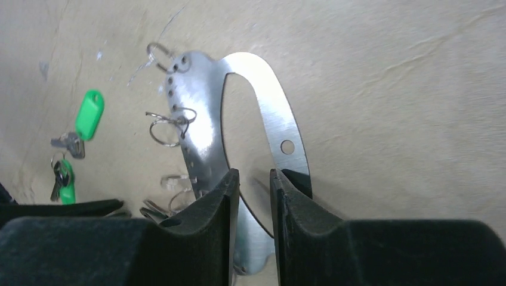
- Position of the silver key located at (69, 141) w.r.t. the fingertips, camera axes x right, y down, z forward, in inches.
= (-6.8, -0.8, 3.5)
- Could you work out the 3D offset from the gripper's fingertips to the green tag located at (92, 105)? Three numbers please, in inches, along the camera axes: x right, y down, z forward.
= (-5.4, -2.0, 2.5)
